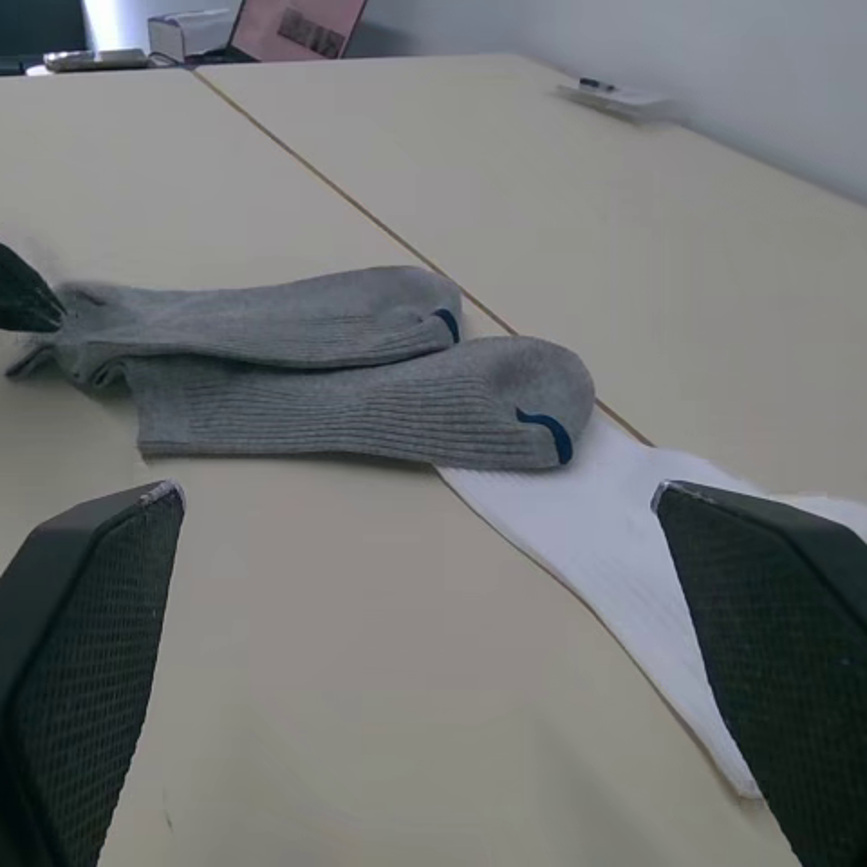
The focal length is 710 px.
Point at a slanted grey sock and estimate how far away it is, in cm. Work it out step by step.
Pixel: (367, 316)
Endpoints: (42, 336), (458, 314)
Size in the image = sqrt((458 - 42)^2 + (336 - 314)^2) = 417 px
True size: about 18.1 cm
Depth = focal length * true size / size in the image = 710 * 18.1 / 417 = 30.8 cm
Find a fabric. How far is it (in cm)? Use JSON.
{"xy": [584, 522], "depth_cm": 25.0}
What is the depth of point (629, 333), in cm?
35.4
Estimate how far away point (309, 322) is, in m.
0.319
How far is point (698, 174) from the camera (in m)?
0.572
